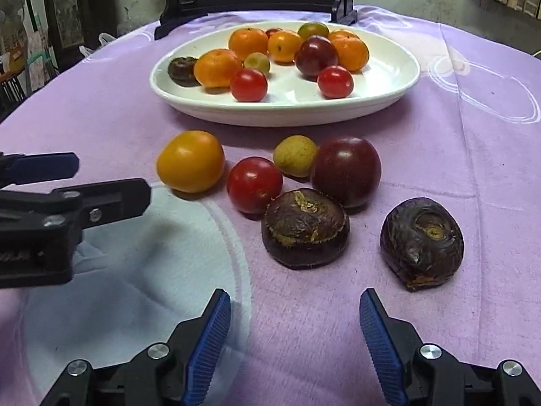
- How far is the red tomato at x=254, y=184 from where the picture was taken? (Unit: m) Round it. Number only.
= 0.15
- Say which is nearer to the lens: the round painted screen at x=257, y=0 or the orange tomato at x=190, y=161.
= orange tomato
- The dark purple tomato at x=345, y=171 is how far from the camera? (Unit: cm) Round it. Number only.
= 14
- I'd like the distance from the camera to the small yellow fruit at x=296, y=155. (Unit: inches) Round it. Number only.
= 7
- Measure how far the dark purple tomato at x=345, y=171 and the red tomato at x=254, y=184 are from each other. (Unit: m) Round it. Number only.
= 0.05
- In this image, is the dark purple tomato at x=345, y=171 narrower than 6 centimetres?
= yes
